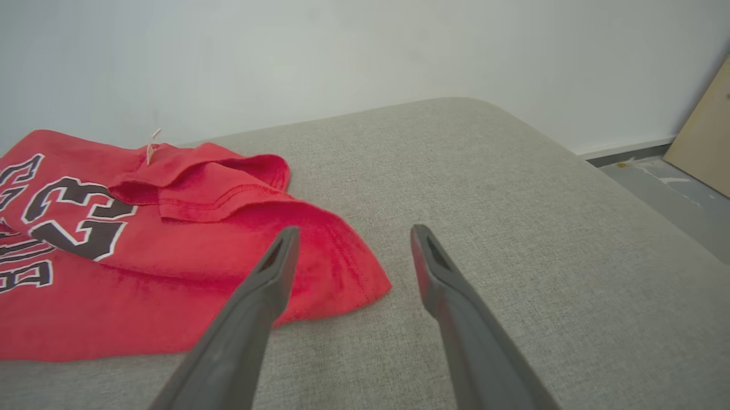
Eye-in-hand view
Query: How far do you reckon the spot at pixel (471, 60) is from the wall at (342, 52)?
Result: 26.1 cm
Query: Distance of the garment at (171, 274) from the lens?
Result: 17.7 cm
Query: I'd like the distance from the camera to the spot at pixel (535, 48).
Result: 55.4 cm
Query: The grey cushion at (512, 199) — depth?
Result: 23.2 cm
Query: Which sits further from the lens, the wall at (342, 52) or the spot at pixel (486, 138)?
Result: the wall at (342, 52)
